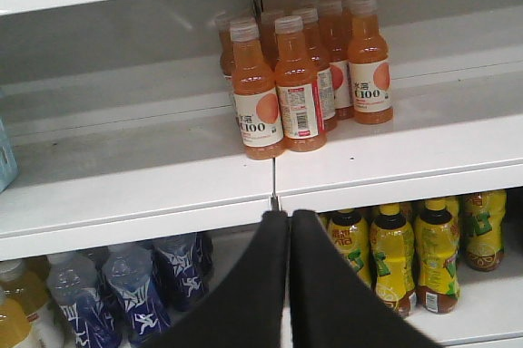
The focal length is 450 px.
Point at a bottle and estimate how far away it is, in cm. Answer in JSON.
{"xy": [437, 233], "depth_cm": 67.6}
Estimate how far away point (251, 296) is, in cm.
7.6
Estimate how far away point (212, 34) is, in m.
0.834
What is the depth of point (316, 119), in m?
0.666
